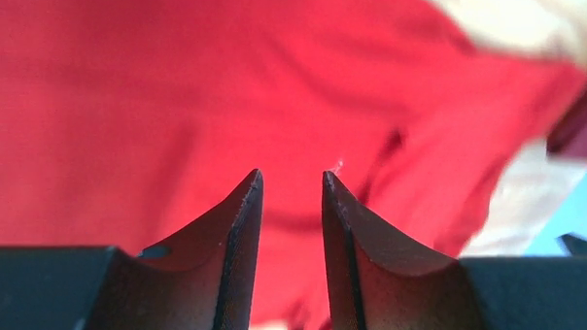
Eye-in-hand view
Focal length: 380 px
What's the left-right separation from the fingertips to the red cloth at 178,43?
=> 6.0 cm left
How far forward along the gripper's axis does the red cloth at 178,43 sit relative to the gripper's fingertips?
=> approx. 8.1 cm
